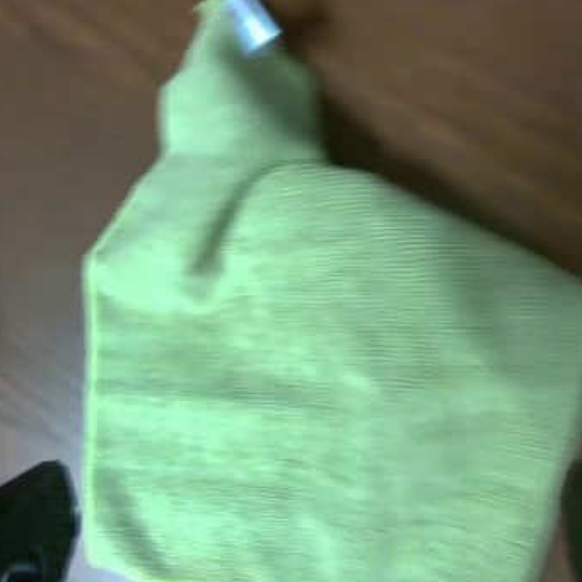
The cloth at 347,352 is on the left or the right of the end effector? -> right
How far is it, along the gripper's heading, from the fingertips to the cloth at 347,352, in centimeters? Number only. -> 11.9
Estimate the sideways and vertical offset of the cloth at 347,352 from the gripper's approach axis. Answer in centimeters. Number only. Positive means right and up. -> [1.4, -3.9]
